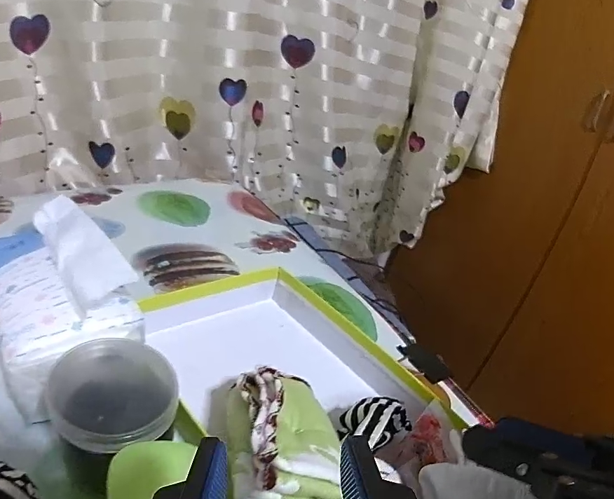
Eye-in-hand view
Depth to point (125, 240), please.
42.4cm

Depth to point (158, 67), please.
61.3cm

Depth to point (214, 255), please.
43.6cm

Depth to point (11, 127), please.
51.2cm

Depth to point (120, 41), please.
54.7cm

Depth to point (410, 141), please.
96.7cm

